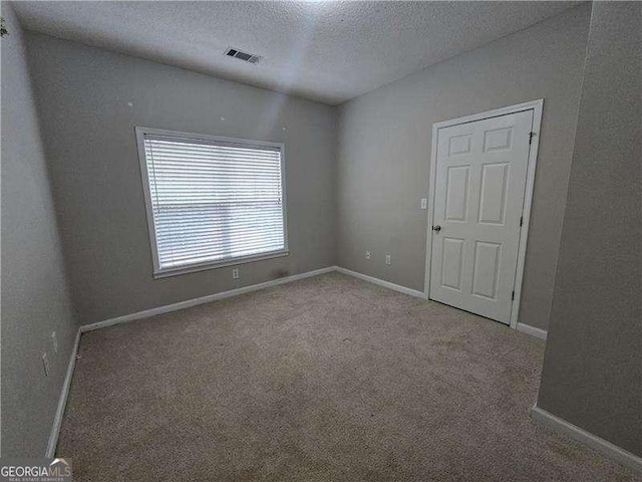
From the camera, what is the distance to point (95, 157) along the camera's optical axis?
2.56 m

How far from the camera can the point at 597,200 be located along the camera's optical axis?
129 cm

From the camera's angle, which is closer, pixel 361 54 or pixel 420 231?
pixel 361 54

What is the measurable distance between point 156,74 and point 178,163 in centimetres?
87

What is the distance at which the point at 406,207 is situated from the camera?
3453mm

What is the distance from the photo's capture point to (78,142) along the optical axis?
8.11 feet

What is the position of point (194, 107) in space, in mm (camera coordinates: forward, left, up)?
(3014, 1396, 1463)

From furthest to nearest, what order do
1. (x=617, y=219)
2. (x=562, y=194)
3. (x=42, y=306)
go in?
(x=562, y=194) > (x=42, y=306) > (x=617, y=219)

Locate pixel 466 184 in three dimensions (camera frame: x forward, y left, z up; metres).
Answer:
(2.83, -1.51, 0.59)

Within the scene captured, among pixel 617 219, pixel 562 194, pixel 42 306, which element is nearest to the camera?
pixel 617 219

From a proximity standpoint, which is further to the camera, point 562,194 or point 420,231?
point 420,231

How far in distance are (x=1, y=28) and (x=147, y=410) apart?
2.24 meters

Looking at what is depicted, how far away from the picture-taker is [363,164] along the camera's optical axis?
3.91 meters

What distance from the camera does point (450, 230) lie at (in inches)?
119

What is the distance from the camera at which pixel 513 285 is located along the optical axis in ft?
8.57

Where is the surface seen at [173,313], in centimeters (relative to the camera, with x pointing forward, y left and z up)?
(305, 165, -81)

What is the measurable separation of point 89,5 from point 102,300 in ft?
8.03

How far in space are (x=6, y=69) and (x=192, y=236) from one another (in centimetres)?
188

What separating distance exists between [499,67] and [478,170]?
35.5 inches

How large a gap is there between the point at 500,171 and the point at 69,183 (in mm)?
3958

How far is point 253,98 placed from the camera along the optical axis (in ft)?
11.2

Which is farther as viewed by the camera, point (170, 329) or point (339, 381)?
point (170, 329)

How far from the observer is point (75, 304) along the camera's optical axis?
2.58 metres
